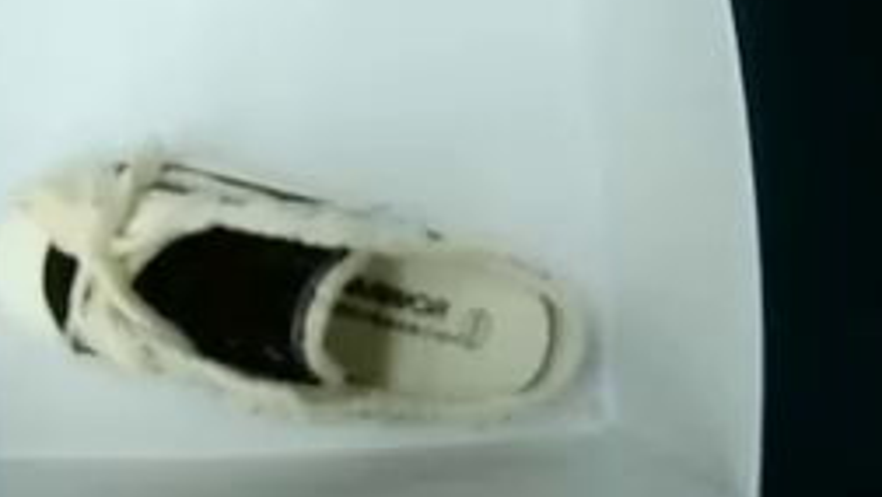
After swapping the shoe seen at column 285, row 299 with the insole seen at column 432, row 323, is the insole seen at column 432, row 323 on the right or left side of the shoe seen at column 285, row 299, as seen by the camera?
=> left
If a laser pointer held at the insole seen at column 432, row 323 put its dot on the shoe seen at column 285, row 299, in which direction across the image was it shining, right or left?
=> left
